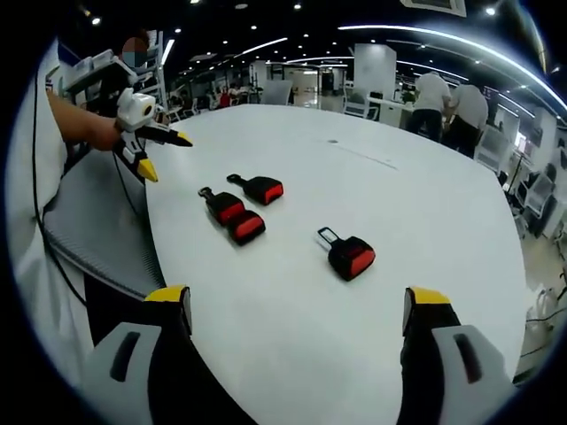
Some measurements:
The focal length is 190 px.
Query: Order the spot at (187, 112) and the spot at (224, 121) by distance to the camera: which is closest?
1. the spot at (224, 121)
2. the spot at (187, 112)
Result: 1
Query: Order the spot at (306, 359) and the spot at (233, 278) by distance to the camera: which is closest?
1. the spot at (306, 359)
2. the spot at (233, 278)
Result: 1
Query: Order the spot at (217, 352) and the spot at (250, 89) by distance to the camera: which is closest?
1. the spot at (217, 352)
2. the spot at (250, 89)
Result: 1
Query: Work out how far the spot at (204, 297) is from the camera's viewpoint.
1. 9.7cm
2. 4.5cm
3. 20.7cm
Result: 3
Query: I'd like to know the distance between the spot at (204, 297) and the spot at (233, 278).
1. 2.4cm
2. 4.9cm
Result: 2
